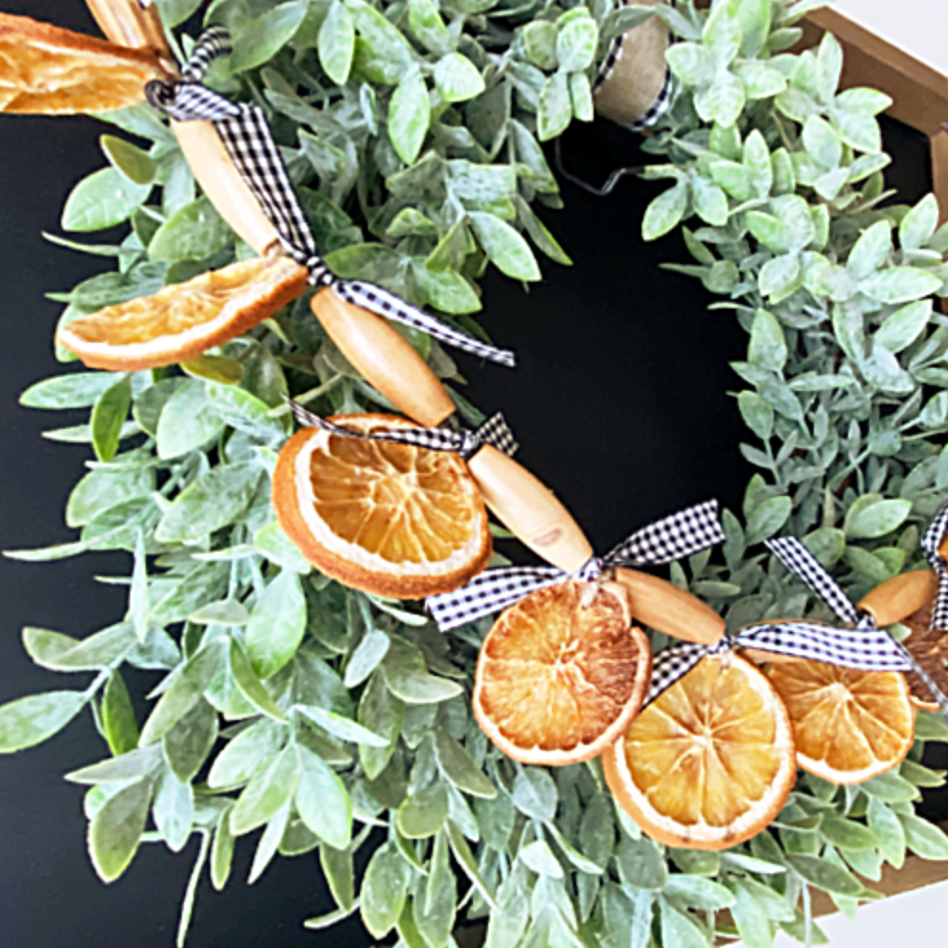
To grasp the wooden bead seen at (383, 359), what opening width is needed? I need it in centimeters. 1.6 cm
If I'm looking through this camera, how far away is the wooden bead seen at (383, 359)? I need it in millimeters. 330 mm
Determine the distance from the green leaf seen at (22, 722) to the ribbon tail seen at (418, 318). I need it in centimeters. 15.8 cm
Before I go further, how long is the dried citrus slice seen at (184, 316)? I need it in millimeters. 66 mm
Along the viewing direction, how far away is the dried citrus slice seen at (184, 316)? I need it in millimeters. 306 mm
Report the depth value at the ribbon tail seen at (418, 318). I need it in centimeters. 32.2 cm
